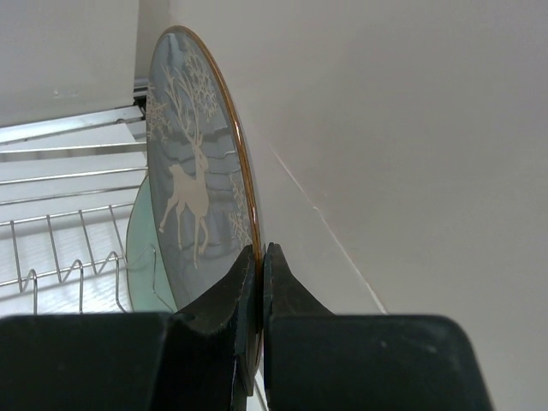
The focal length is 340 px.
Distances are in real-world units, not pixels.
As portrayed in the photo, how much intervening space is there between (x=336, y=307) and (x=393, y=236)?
115mm

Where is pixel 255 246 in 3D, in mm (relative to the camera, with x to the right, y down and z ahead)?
(-8, 15, 132)

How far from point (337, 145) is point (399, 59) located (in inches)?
3.45

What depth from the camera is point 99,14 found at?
378 millimetres

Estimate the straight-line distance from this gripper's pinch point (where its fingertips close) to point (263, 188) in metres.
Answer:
0.236

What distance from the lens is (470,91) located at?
7.63 inches

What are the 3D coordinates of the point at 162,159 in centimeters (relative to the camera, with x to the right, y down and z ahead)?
(-7.8, -3.3, 23.1)

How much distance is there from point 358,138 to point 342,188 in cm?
5.2

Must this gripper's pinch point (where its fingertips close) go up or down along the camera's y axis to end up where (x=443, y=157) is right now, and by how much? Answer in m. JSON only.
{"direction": "up", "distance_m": 0.052}

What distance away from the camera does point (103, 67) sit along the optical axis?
43.7cm

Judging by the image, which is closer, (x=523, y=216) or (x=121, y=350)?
(x=121, y=350)

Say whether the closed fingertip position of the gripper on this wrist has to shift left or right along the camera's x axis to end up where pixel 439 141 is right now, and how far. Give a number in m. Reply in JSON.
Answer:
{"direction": "right", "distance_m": 0.111}

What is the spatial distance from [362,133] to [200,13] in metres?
0.230

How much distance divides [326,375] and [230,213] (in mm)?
141

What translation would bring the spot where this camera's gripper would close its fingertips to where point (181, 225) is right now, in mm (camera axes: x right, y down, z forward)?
(-57, -8, 72)

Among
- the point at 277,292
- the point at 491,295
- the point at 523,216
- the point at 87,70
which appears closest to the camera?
the point at 277,292

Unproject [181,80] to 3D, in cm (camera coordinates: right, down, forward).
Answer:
(-5.2, -7.1, 18.7)

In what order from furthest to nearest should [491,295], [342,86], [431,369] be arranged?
[342,86] > [491,295] > [431,369]

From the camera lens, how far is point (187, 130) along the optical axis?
0.192 metres

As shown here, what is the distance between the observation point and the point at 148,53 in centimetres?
45.4

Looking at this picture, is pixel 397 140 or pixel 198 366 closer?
pixel 198 366

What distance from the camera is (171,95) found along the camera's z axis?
20.0cm

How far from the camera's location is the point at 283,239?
38.1 cm

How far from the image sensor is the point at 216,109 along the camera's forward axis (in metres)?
0.159

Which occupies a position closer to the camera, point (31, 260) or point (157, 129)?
point (157, 129)

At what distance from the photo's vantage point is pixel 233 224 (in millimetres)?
168

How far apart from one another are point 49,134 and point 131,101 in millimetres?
125
